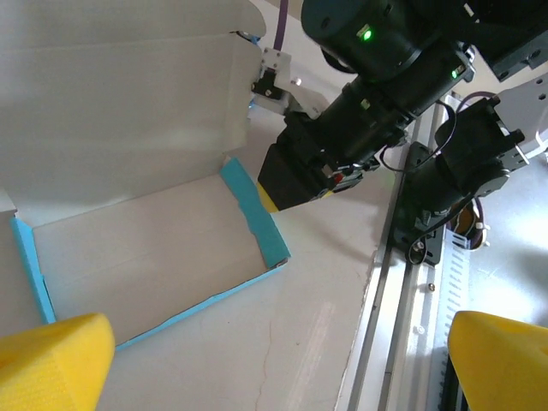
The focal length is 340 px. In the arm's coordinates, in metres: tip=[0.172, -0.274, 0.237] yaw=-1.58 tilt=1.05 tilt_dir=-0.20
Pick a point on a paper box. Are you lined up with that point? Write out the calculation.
Paper box: pixel (145, 248)
Where the gripper would land if lowered vertically: (194, 389)
Gap right in the picture ≈ -0.059 m
Gap up in the picture ≈ 0.116 m
Picture right, in the arm's axes = (cos(yaw), sin(yaw)) = (cos(-1.58), sin(-1.58)) = (-0.009, -1.000)
Picture up, in the arm's axes = (-sin(yaw), cos(yaw)) = (1.000, -0.009)
Move = gap right × picture right + gap up × picture up = -0.059 × (-0.009, -1.000) + 0.116 × (1.000, -0.009) = (0.117, 0.058) m
Goal = tip + move = (0.172, -0.274) + (0.117, 0.058) = (0.289, -0.216) m
Length of the move = √(0.117² + 0.058²) = 0.131 m
Lined up (within 0.02 m)? 0.131 ≥ 0.02, so no
